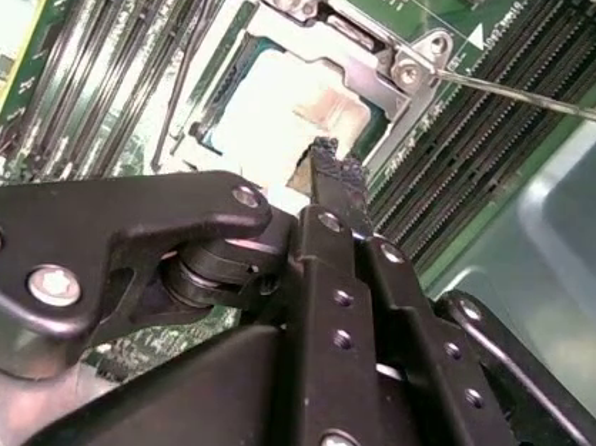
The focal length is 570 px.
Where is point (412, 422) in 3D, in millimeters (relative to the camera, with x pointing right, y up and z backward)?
(17, -30, -84)

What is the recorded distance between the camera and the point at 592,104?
0.656 ft

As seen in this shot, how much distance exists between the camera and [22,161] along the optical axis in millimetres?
183

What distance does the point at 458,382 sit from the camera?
0.086 m

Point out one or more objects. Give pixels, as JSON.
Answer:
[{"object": "thin lever rod", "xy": [526, 96]}]

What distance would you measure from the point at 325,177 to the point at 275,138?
0.155ft

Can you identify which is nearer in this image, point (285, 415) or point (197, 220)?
point (285, 415)

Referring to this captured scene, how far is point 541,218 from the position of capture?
0.206 m

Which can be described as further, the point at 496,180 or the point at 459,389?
the point at 496,180

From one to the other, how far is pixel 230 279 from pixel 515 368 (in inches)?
2.22

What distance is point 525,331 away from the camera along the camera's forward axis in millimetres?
189

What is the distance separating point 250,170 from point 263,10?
0.053m

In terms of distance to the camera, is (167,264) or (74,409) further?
(167,264)

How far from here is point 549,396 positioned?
0.102 m

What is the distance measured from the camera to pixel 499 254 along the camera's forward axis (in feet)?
0.703

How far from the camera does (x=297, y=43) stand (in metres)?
0.174

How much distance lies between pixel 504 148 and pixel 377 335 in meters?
0.125

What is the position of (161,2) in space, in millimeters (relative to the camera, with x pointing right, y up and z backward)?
(-41, 67, -169)
